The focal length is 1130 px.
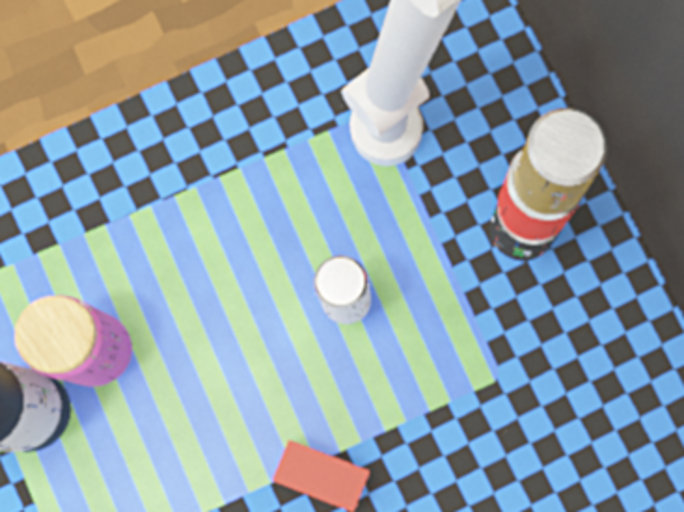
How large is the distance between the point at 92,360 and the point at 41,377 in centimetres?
10.0

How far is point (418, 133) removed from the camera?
1.250 meters

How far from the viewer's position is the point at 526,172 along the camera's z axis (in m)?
0.962

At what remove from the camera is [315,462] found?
1178 mm

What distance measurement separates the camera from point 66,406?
48.35 inches

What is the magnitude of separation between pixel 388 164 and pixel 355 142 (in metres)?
0.045

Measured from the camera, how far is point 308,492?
1.172 metres

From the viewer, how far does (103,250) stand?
1.277 meters

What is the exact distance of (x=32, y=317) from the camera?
1.111 metres

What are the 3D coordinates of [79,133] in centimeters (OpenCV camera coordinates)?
(-28.9, -13.5, 130.4)

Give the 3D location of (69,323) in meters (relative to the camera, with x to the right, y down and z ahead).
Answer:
(-0.257, 0.065, 1.108)

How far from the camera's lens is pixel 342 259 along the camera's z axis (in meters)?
1.126

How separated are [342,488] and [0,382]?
353mm

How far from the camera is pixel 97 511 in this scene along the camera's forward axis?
1.225 meters

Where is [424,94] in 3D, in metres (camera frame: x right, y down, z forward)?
(0.083, -0.162, 1.142)
